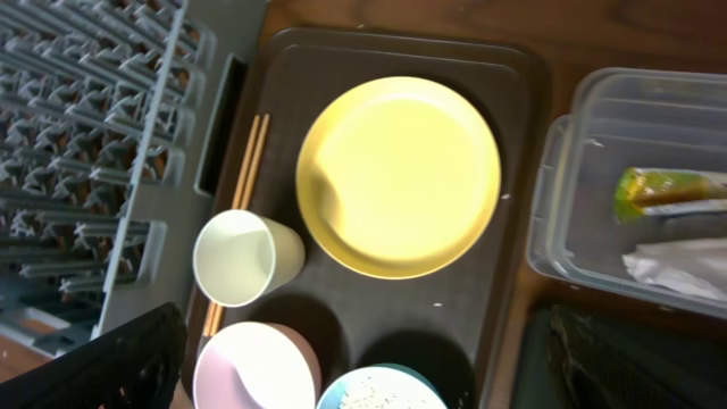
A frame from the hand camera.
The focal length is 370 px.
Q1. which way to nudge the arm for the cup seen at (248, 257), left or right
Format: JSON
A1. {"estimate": "left"}

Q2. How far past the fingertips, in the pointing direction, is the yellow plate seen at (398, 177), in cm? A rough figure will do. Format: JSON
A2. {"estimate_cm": 26}

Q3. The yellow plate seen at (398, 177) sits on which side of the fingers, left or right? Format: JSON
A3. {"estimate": "right"}

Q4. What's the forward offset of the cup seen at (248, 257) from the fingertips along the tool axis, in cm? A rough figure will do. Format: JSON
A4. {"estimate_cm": 23}

